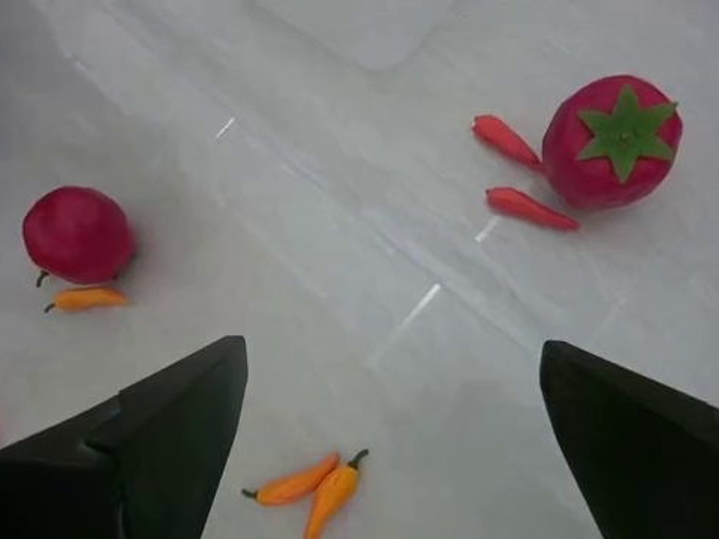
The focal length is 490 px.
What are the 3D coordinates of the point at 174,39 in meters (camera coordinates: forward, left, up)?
(0.406, 0.156, 0.194)

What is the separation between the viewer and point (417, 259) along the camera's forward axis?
309mm

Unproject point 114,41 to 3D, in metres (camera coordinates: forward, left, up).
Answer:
(0.424, 0.216, 0.201)

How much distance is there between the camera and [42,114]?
0.421 meters

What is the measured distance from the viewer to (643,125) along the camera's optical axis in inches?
9.29

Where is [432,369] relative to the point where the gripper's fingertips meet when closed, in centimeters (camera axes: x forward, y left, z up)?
(18.1, -3.4, -4.0)

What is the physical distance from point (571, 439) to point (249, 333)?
0.837ft

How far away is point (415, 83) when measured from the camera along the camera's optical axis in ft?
1.123

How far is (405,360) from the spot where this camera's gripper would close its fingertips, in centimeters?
19.0

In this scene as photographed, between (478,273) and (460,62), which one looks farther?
(460,62)

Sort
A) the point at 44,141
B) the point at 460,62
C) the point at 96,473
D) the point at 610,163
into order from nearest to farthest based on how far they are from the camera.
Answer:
the point at 96,473 → the point at 610,163 → the point at 460,62 → the point at 44,141

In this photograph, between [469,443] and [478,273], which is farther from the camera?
[478,273]

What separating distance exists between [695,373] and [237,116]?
34.2 centimetres

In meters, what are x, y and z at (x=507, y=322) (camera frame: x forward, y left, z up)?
(0.287, -0.087, -0.031)

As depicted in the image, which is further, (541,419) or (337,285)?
(337,285)

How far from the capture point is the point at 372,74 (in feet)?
1.156

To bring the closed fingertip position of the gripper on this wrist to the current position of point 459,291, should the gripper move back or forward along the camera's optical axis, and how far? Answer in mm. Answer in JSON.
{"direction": "forward", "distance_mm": 189}

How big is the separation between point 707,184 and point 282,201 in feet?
0.865

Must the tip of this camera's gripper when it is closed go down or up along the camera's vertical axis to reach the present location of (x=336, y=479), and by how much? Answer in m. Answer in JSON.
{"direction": "down", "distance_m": 0.101}

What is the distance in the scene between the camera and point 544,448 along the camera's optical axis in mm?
265

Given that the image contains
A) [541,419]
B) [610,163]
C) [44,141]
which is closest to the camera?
[610,163]

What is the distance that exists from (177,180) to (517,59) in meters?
0.259

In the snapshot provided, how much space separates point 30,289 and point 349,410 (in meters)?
0.272

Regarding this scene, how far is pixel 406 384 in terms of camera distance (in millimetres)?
291

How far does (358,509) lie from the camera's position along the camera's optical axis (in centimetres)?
27.8

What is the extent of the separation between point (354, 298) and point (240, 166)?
0.442 feet

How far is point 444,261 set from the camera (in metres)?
0.305
